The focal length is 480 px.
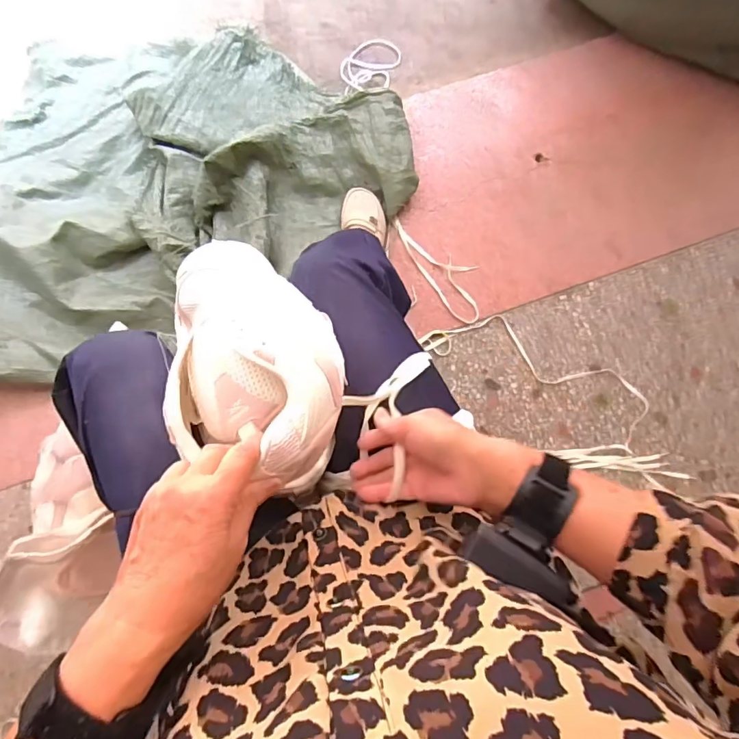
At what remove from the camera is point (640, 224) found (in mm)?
1021

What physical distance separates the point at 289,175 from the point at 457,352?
1.595 feet

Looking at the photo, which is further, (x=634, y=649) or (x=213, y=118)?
(x=213, y=118)

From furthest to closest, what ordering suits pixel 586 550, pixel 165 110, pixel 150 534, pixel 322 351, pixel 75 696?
pixel 165 110
pixel 322 351
pixel 586 550
pixel 150 534
pixel 75 696

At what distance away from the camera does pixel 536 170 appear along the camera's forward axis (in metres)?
1.011

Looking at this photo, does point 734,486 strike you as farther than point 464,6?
No

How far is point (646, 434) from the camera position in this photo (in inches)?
36.99

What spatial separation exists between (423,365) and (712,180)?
102.1cm

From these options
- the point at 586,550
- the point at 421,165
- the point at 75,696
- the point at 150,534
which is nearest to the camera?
the point at 75,696

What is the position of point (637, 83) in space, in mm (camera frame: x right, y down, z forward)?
(597, -636, 1059)

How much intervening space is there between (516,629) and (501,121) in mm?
1055

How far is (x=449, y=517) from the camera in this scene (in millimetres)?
398

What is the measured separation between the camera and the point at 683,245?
100.8 cm

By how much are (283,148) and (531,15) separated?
2.354ft

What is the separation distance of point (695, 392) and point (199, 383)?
986 millimetres

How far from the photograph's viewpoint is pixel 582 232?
1014 mm

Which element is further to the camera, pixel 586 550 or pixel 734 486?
pixel 734 486

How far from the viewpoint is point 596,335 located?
95.8 centimetres

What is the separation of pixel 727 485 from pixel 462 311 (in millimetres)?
637

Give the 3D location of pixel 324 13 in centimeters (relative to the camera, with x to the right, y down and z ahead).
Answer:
(-10.3, -82.1, 109.6)

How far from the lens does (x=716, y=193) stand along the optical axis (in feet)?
3.395

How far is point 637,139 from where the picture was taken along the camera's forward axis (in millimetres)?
1053

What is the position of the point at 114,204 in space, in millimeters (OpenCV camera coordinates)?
(-500, -324, 932)
